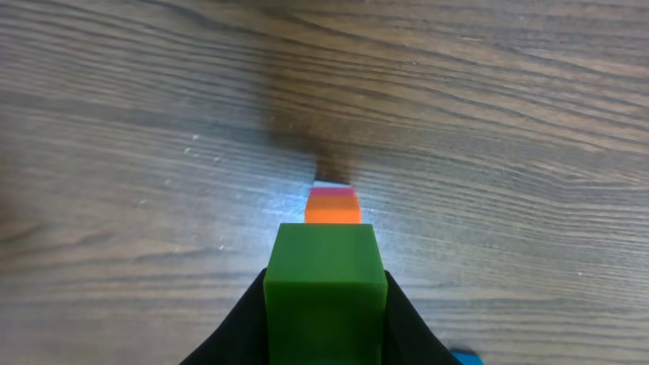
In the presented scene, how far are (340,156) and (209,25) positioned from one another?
11.8cm

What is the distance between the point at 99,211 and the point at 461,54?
27.0 cm

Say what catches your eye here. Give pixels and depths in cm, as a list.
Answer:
- orange cube (334, 209): 16.4 cm
- small green plastic cube (325, 266): 7.7 cm

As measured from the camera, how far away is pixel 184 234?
0.239m

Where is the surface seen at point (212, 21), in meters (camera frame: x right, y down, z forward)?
(-0.071, -0.104, 0.208)

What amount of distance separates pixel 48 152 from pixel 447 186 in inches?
10.94

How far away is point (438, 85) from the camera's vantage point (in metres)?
0.211

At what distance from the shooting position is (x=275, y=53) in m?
0.210

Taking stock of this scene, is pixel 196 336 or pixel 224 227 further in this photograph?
pixel 196 336

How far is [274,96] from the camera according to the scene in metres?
0.216

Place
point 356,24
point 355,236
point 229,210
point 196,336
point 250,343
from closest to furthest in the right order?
point 250,343 < point 355,236 < point 356,24 < point 229,210 < point 196,336

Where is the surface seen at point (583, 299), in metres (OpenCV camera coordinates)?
(0.191, 0.084, 0.242)

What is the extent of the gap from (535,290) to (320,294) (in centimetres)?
23.5

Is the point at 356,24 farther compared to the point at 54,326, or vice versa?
the point at 54,326

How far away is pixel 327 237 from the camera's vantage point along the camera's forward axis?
86 millimetres

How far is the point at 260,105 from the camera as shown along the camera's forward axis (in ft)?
0.713

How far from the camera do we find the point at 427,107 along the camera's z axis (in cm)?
21.4

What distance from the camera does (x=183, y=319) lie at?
0.256 m
